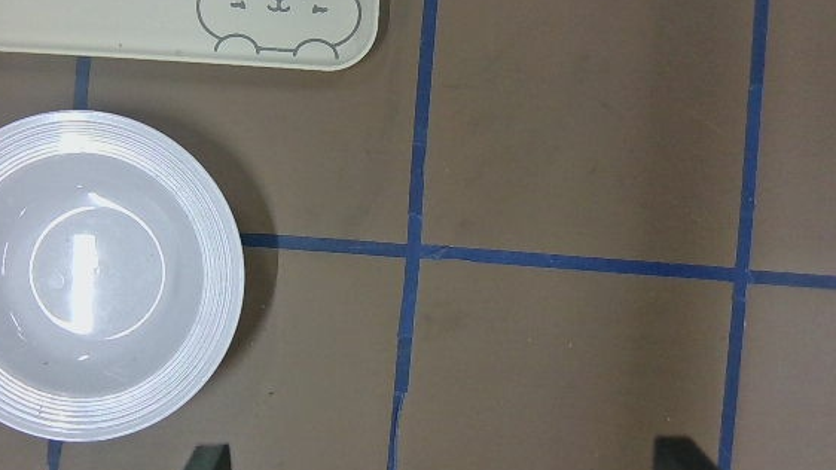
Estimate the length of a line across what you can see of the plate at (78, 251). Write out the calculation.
Physical span ≈ 22.1 cm
Endpoints: (78, 112), (78, 440)
Span in the image = 440 - 112 = 328 px
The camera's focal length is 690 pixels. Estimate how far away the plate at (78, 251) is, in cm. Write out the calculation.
Distance = focal length · physical span / span in the image = 690 · 22.1 / 328 = 46.5 cm
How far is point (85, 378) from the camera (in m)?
0.479
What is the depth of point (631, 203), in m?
0.497
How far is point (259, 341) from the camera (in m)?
0.498
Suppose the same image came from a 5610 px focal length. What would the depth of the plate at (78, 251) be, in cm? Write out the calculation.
Distance = focal length · physical span / span in the image = 5610 · 22.1 / 328 = 378.0 cm
